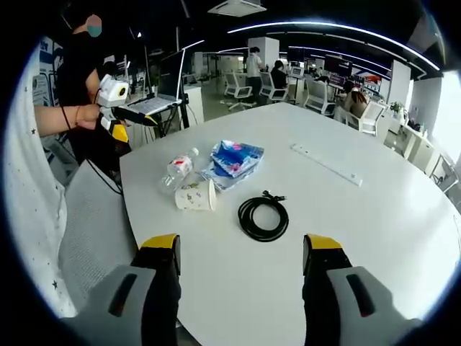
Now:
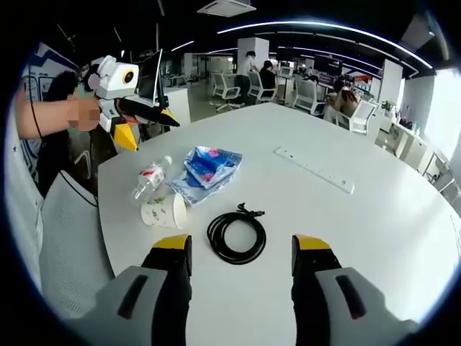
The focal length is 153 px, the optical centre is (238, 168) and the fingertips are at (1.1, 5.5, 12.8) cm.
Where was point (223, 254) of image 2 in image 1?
[252, 232]
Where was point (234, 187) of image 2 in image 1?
[258, 176]
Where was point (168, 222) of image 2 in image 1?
[203, 204]
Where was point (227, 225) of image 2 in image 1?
[255, 208]
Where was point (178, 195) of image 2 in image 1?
[211, 181]
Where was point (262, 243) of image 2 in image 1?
[285, 223]
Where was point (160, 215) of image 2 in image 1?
[196, 199]
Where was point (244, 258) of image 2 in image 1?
[270, 236]
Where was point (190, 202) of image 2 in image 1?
[220, 188]
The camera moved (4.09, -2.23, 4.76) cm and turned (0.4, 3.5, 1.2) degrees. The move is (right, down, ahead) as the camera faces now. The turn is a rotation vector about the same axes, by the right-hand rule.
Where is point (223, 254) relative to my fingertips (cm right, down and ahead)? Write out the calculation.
Match in image 1: (252, 232)
Lens distortion: too large to triangulate
Depth by eye ~ 24.0 cm
Right of the camera ~ -2.6 cm
Down from the camera ~ 15.3 cm
Offset = (right, down, depth) - fingertips = (-2.6, 15.3, 24.0) - (1.1, 5.5, 12.8) = (-3.7, 9.8, 11.2) cm
Between the fingers? no
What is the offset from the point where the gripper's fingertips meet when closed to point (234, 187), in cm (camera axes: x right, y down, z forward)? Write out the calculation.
Match in image 1: (258, 176)
Lens distortion: small
With the camera's turn undone = (258, 176) rotated by (-0.4, -3.5, -1.2) degrees = (249, 177)
Shift in x = 249 - 234 = 15 px
Pixels from centre = 249 - 238 = 11 px
Depth = (focal length * move right - pixels from centre * move ahead) / shift = (153 * 4.09 - 11 * 4.76) / 15 = (625.77 - 52.36) / 15 = 573.41 / 15 = 38.2 cm
Right of the camera = (x - centre x) * depth / focal length = (234 - 238) * 38.2 / 153 = -1.0 cm
Down from the camera = (y - centre y) * depth / focal length = (187 - 168) * 38.2 / 153 = 4.7 cm
Offset = (right, down, depth) - fingertips = (-1.0, 4.7, 38.2) - (1.1, 5.5, 12.8) = (-2.1, -0.8, 25.4) cm
Between the fingers? no
